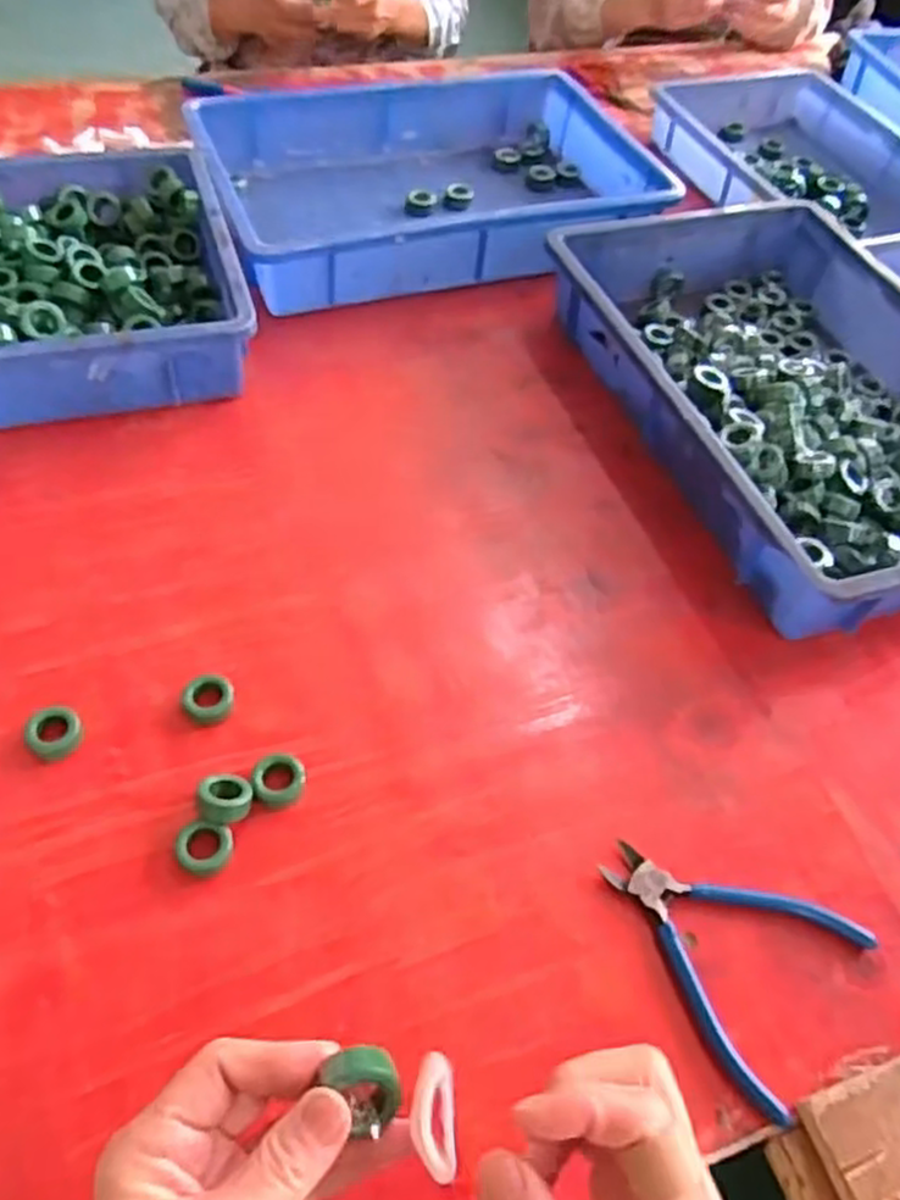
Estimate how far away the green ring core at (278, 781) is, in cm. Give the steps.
Edges: (278, 753), (278, 809)
True size across the line of sight ≈ 3.3 cm
Size in the image = 809 - 753 = 56 px
Focal length ≈ 870 px
Distance = focal length · true size / size in the image = 870 · 3.3 / 56 = 51.3 cm
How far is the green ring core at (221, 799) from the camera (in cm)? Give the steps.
Edges: (196, 799), (252, 799)
True size across the line of sight ≈ 3.2 cm
Size in the image = 252 - 196 = 56 px
Distance = focal length · true size / size in the image = 870 · 3.2 / 56 = 49.7 cm
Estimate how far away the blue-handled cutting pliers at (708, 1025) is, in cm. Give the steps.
Edges: (620, 840), (789, 1126)
True size across the line of sight ≈ 18.3 cm
Size in the image = √((789 - 620)² + (1126 - 840)²) = 332 px
Distance = focal length · true size / size in the image = 870 · 18.3 / 332 = 48.0 cm
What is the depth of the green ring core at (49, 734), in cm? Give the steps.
Edges: (23, 734), (82, 734)
True size across the line of sight ≈ 3.5 cm
Size in the image = 82 - 23 = 59 px
Distance = focal length · true size / size in the image = 870 · 3.5 / 59 = 51.6 cm
